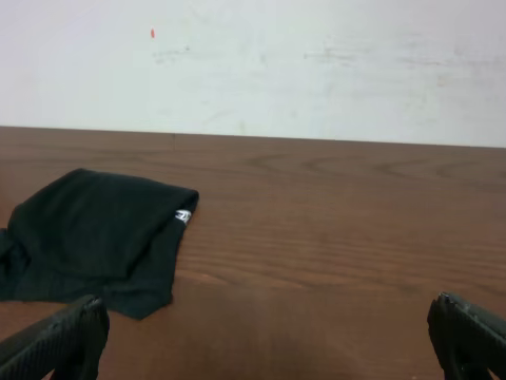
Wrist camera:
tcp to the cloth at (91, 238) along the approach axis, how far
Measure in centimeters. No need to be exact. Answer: approx. 20 centimeters
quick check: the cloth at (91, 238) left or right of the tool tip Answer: left
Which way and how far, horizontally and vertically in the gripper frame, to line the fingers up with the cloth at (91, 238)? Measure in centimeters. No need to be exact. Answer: 17 centimeters to the left; 11 centimeters down
